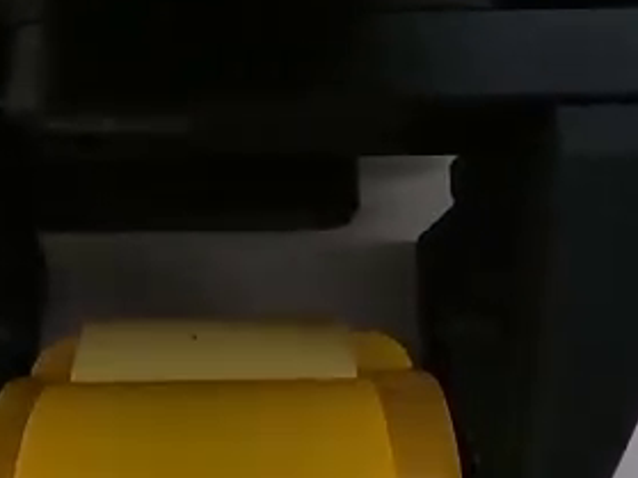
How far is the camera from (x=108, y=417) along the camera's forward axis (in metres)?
0.082

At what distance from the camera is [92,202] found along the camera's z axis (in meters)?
0.134

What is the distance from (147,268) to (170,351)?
5.5cm

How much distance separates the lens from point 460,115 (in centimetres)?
8.8

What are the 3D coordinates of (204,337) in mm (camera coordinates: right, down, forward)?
(-13, 11, 98)

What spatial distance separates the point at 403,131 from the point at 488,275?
0.022 m

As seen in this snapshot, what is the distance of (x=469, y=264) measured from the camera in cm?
11.5

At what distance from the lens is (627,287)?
8.7 centimetres

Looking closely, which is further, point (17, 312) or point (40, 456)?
point (17, 312)

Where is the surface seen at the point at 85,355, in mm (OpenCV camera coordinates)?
(-25, 13, 95)

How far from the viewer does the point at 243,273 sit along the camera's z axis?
0.491 feet

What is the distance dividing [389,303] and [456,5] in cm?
7.1

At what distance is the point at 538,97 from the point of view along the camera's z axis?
0.084m

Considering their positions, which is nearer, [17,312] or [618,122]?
[618,122]

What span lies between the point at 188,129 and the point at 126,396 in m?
0.027

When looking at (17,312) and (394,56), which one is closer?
(394,56)

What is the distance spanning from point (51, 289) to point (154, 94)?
75 millimetres

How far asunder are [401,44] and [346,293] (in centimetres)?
7.1

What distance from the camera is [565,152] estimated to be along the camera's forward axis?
0.275 feet

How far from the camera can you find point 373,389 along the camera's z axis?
0.088 meters

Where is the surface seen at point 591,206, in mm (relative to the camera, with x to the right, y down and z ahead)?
(25, -3, 85)
